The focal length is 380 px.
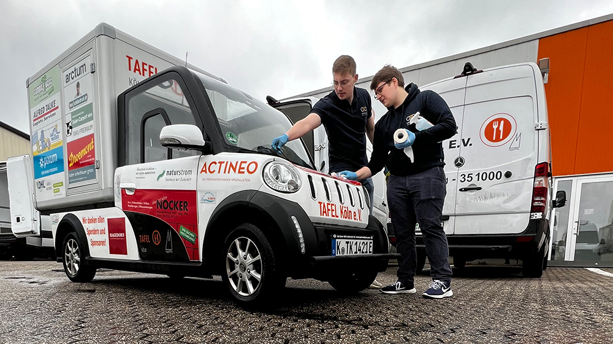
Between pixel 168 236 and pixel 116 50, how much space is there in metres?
2.02

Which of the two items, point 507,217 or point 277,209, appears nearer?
point 277,209

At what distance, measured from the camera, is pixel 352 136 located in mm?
3254

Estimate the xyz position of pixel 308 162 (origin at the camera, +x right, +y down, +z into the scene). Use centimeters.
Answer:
(1, -8, 335)

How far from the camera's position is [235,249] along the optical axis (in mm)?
2496

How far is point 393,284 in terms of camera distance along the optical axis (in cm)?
312

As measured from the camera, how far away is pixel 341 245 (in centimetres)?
245

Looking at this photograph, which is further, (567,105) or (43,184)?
(567,105)

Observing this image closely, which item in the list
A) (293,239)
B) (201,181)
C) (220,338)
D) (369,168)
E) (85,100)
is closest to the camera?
(220,338)

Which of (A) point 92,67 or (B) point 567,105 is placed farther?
(B) point 567,105

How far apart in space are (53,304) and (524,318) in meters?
3.07

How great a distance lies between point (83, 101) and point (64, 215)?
4.20ft

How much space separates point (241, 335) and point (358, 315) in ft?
2.40

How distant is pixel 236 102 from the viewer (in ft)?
10.5

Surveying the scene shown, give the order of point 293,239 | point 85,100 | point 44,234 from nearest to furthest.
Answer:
point 293,239, point 85,100, point 44,234

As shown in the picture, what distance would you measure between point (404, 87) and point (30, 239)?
806 centimetres

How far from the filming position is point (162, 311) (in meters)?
2.38

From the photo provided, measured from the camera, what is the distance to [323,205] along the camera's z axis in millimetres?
2463

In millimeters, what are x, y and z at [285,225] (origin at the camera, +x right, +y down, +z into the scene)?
(-122, 309, 2205)

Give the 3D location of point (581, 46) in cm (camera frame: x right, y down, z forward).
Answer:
(608, -276, 848)

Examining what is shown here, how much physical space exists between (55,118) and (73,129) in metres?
0.47

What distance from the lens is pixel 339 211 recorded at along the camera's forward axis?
2592mm

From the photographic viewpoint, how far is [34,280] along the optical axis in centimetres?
440
